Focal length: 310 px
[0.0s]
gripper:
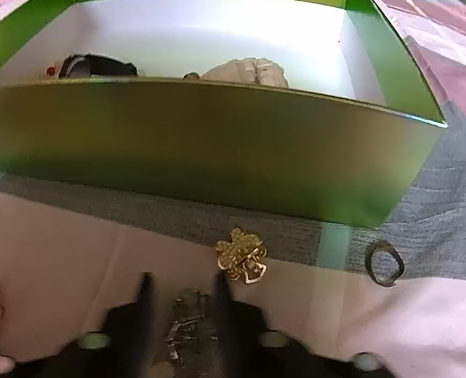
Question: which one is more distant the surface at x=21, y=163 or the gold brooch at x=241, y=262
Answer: The surface at x=21, y=163.

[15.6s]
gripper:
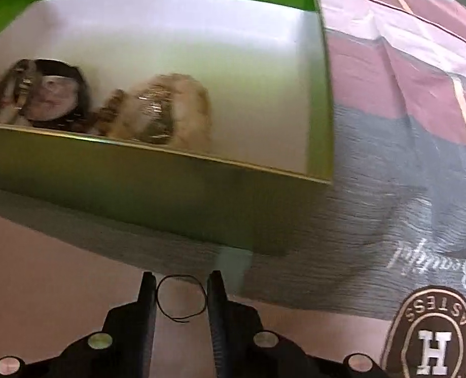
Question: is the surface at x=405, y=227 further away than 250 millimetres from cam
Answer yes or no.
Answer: No.

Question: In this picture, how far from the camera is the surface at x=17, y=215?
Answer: 156 millimetres.

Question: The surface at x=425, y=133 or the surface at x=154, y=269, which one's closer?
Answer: The surface at x=154, y=269.

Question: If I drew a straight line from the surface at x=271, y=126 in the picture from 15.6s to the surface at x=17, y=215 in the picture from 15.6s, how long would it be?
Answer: 171 millimetres.

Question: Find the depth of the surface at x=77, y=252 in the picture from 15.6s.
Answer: 149 millimetres.

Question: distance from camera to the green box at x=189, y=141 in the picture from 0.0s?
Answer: 120 millimetres.

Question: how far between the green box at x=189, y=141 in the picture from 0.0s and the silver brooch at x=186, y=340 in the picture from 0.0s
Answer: 78 millimetres.

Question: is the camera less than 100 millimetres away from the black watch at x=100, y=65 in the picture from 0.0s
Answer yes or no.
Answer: No.

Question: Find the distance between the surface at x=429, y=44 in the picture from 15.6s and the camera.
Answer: 312 millimetres.

